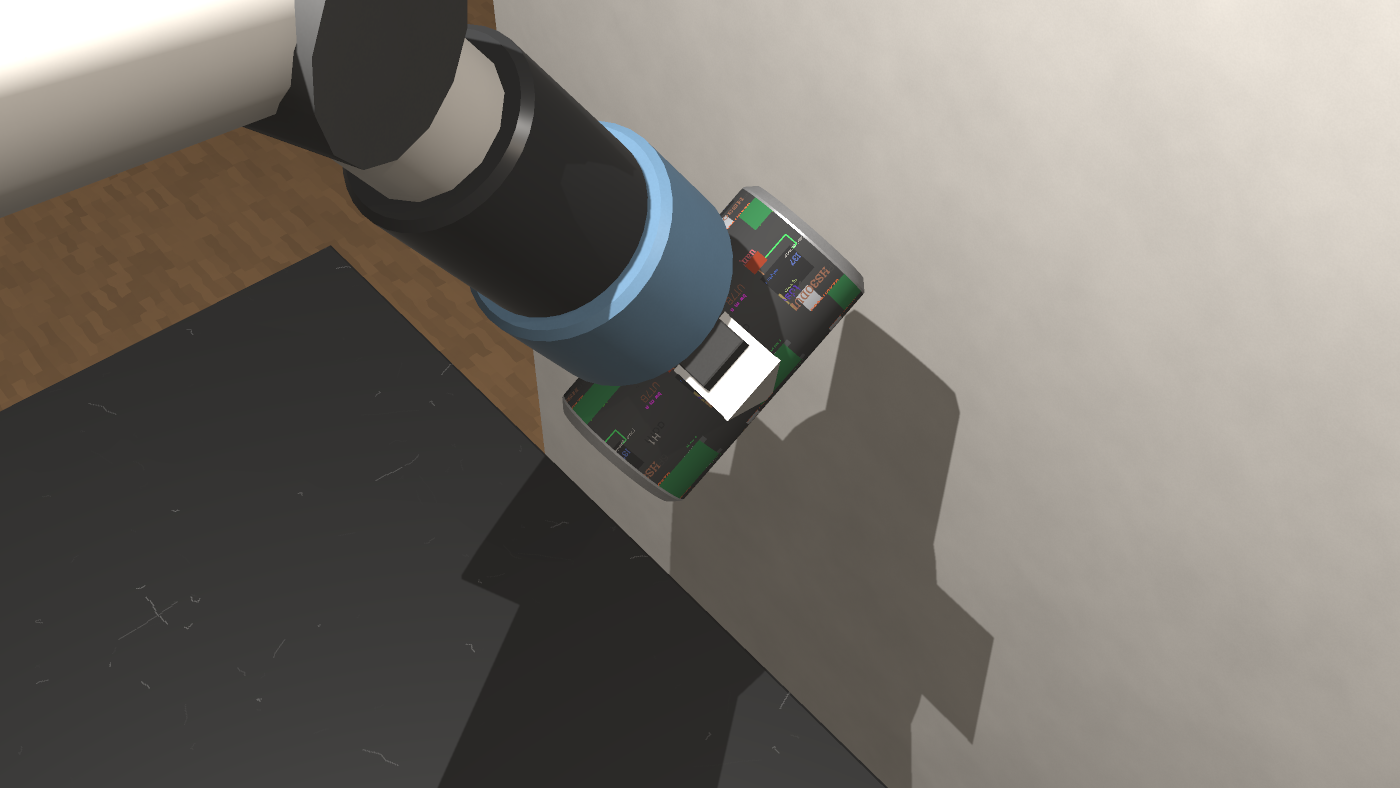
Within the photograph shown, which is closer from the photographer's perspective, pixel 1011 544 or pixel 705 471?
pixel 705 471

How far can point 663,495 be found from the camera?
643 mm

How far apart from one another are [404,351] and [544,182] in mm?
434

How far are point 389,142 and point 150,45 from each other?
10.1 centimetres

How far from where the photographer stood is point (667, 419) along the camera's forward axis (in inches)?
24.71

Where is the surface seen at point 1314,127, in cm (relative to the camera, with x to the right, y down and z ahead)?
(20.5, -8.9, 53.2)

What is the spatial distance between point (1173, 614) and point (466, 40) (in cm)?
43.1

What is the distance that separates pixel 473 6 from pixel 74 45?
2.24 meters

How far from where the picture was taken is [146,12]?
0.33m

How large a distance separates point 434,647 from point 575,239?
12.63 inches

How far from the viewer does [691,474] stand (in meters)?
0.64

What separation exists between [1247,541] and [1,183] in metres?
0.52

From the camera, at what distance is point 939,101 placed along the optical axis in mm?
675

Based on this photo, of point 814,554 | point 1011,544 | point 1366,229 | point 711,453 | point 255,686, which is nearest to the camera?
point 1366,229

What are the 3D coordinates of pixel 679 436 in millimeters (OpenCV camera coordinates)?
(-8, 17, 631)

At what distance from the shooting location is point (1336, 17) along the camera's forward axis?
505 millimetres

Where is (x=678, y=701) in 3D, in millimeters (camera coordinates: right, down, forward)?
(-10, 143, 742)

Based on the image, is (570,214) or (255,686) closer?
(570,214)

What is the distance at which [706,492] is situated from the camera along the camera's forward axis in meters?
1.05

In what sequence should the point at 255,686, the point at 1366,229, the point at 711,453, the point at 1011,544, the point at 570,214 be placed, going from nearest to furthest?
the point at 570,214 < the point at 1366,229 < the point at 711,453 < the point at 255,686 < the point at 1011,544

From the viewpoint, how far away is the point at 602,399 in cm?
63.3

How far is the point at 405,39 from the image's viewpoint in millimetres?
416
